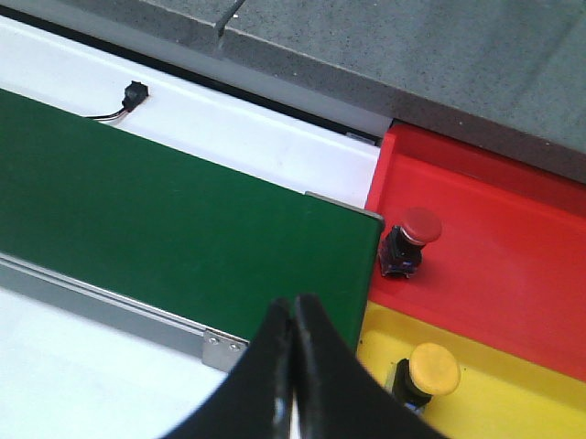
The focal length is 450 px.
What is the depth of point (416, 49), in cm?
55.5
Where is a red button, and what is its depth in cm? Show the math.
Pixel: (419, 223)
Edge pixels: (412, 207), (430, 242)
Apparent size = sqrt((430 - 412)^2 + (242 - 207)^2) = 39 px
True size: about 3.6 cm
Distance from the camera = focal length * true size / apparent size = 450 * 3.6 / 39 = 41.5 cm
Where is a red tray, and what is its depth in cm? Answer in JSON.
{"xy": [499, 281], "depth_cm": 48.6}
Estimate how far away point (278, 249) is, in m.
0.380
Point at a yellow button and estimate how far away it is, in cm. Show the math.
Pixel: (434, 369)
Edge pixels: (409, 369), (459, 369)
Apparent size = 459 - 409 = 50 px
True size: about 3.7 cm
Distance from the camera = focal length * true size / apparent size = 450 * 3.7 / 50 = 33.3 cm
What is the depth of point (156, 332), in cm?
38.5
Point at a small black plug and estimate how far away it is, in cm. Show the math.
Pixel: (137, 91)
Edge pixels: (123, 106), (143, 85)
Apparent size = sqrt((143 - 123)^2 + (106 - 85)^2) = 29 px
True size: about 3.6 cm
Distance from the camera = focal length * true size / apparent size = 450 * 3.6 / 29 = 55.9 cm
